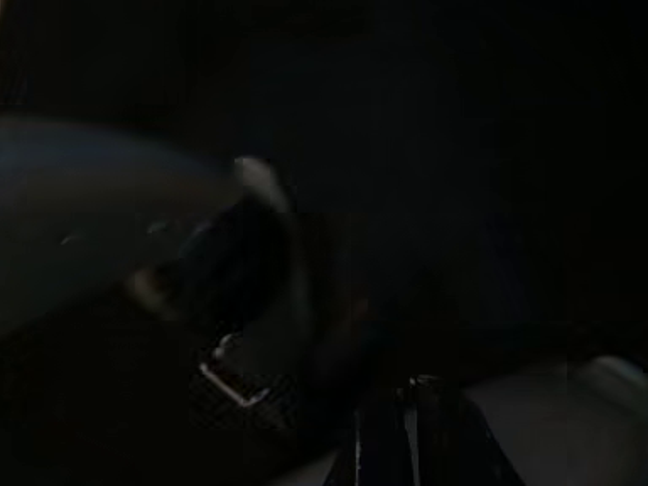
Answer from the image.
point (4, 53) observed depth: 91.4 centimetres
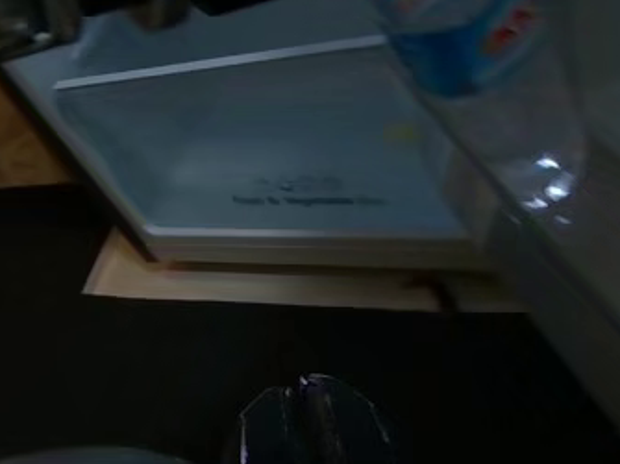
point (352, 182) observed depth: 67.2 centimetres
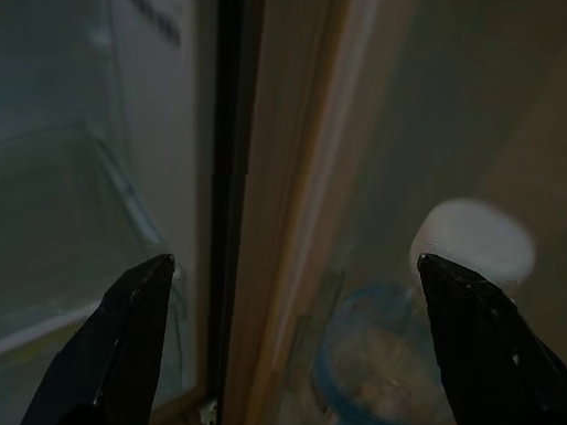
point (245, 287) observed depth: 31.7 centimetres
